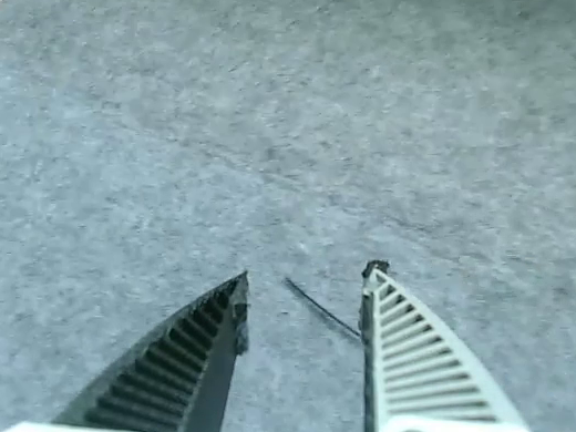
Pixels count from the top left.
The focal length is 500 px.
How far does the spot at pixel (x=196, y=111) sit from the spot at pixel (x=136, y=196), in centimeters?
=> Around 6.1 cm, point to point.
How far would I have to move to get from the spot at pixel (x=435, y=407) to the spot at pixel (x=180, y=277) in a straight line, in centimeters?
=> Best guess: 18.7 cm.
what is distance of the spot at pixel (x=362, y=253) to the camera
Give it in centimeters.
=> Roughly 23.9 cm from the viewpoint.
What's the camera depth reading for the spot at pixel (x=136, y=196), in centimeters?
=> 27.8 cm or so.
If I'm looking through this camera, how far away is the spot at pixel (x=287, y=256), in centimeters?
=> Depth: 24.6 cm.
